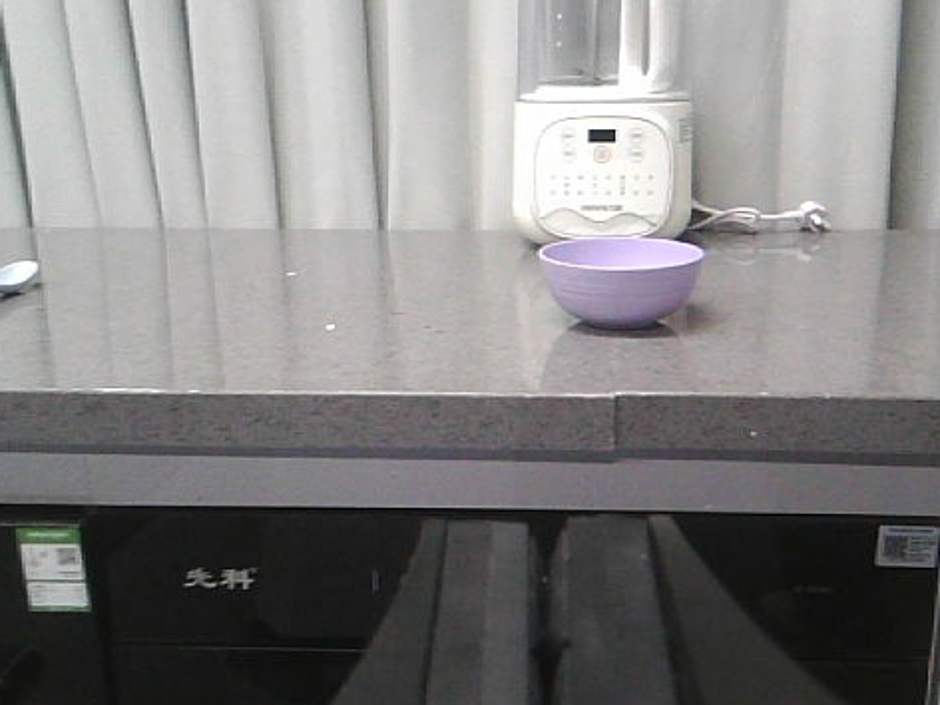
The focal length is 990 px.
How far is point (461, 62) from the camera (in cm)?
124.8
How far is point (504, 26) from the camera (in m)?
1.210
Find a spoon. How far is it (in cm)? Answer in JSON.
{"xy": [12, 279], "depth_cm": 93.7}
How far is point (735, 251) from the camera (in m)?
1.102
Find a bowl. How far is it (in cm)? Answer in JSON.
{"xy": [614, 281], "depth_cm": 74.7}
